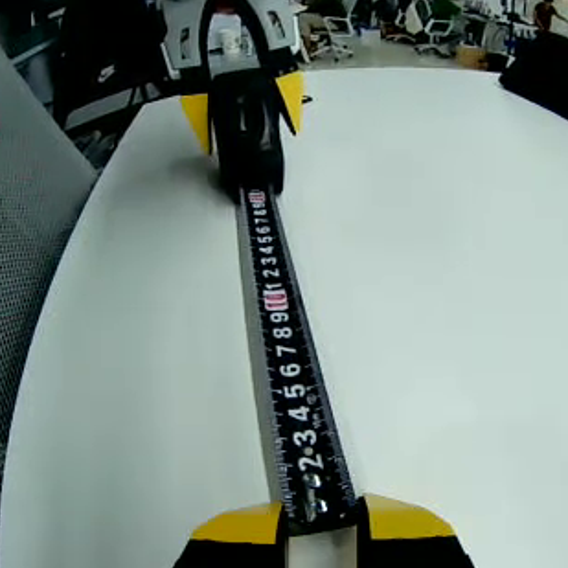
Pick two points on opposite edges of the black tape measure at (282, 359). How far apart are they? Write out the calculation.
Real size ≈ 2.4 cm
Opposite edges: (259, 366), (316, 351)
Size in the image = √((316 − 259)² + (366 − 351)²) = 59 px
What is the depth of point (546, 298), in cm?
19.0
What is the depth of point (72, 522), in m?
0.12
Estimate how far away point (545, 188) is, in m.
0.28
